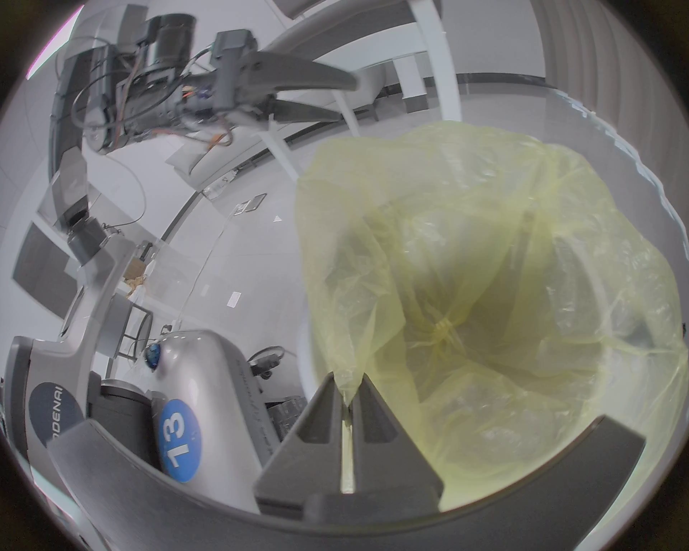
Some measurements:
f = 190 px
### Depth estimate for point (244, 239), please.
The camera is 82.4 cm from point (244, 239).

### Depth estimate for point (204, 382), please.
The camera is 16.5 cm from point (204, 382).

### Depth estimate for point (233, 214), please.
The camera is 112.4 cm from point (233, 214).

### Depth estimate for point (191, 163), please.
The camera is 156.3 cm from point (191, 163).

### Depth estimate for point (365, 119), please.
The camera is 105.9 cm from point (365, 119).

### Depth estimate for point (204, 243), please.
The camera is 114.0 cm from point (204, 243).

